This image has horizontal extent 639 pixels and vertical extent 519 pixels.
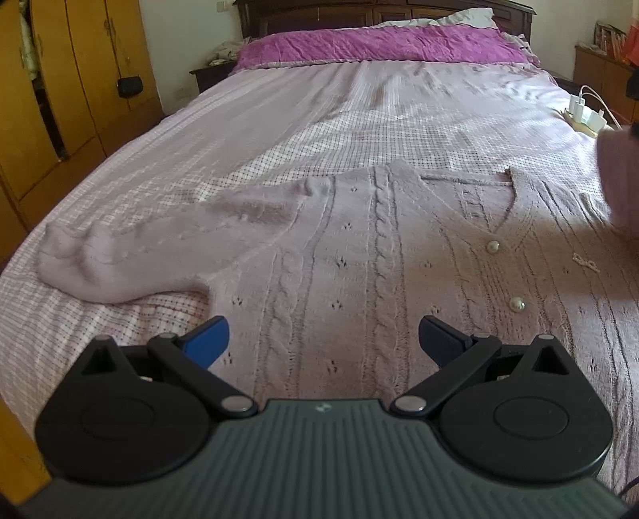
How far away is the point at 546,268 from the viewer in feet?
0.73

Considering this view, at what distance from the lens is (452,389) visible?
6.3cm

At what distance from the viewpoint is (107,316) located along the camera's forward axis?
23.3 cm

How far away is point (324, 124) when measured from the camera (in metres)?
0.50

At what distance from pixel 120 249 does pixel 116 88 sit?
7.235ft

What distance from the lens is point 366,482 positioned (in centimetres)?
3.9

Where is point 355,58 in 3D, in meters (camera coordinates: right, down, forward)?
(0.159, -0.925, 1.252)

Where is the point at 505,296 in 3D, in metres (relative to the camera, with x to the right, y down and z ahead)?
(0.148, 0.040, 0.207)

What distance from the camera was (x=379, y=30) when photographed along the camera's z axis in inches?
50.21

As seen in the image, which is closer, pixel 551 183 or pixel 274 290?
pixel 274 290

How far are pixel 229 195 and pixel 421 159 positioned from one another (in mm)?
265

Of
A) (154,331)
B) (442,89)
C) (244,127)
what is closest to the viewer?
(154,331)

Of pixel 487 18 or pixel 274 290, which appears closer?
pixel 274 290

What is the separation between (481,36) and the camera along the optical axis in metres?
1.27

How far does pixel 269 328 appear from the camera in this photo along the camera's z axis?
20.8 cm

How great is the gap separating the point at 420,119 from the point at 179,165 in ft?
1.50

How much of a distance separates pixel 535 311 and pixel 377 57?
142.7cm
